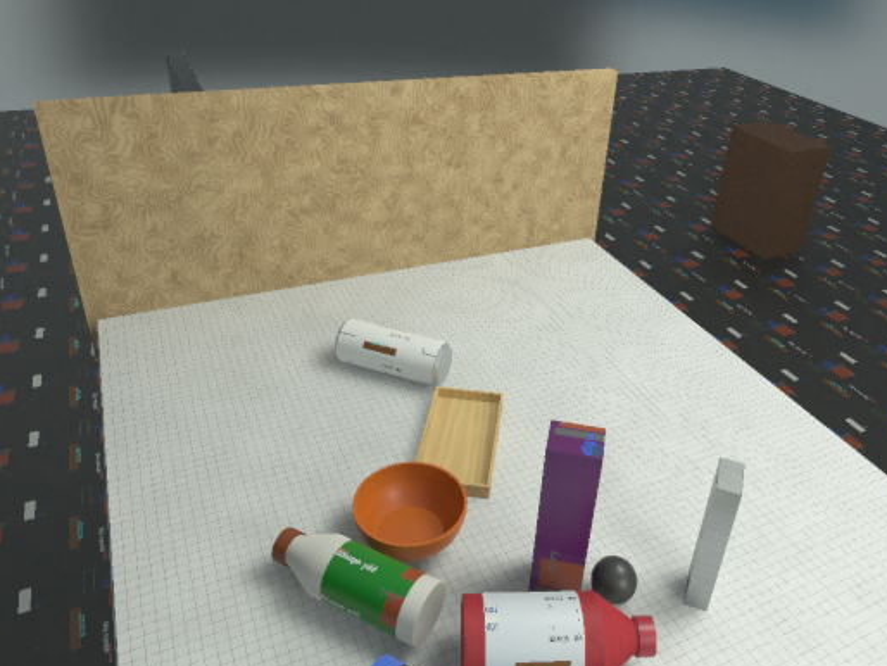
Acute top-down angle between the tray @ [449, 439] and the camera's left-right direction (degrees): 81°
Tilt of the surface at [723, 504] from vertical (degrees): 0°
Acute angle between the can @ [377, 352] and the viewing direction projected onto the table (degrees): 68°
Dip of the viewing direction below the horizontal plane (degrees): 33°
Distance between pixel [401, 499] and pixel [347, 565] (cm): 13 centimeters
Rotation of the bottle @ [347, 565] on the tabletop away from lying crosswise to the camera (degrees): 30°
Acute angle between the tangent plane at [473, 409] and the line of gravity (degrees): 89°
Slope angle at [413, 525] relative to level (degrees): 0°
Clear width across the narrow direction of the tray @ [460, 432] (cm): 7 centimeters
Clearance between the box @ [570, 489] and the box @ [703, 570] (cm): 9 centimeters
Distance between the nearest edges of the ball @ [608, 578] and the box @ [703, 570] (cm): 4 centimeters
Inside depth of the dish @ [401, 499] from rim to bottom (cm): 4 centimeters
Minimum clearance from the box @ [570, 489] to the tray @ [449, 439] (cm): 8 centimeters
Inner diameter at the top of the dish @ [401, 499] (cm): 10 centimeters
